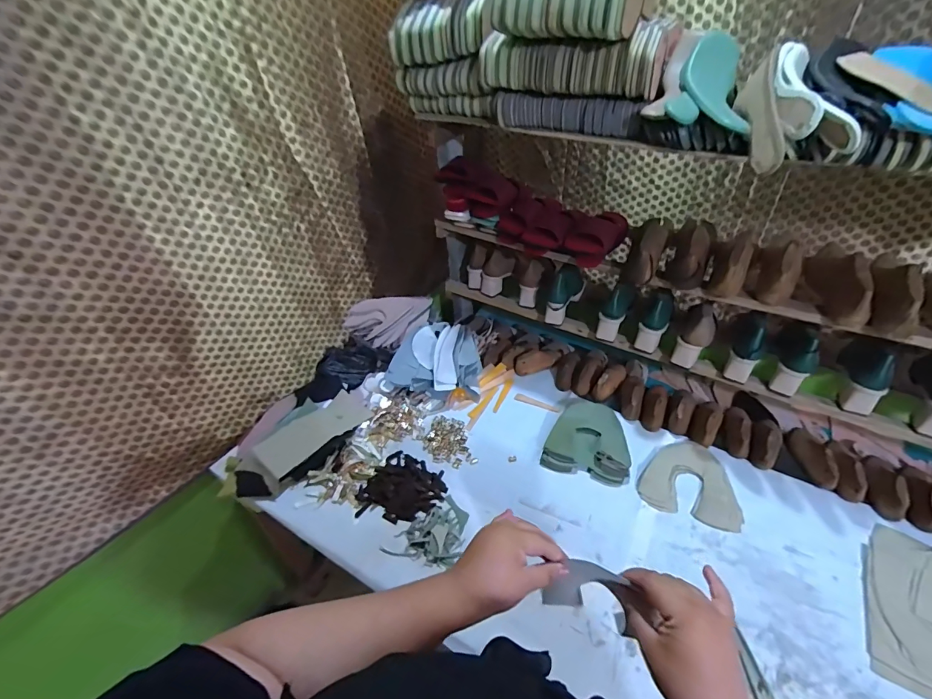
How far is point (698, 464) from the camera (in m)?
0.797
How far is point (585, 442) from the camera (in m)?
0.857
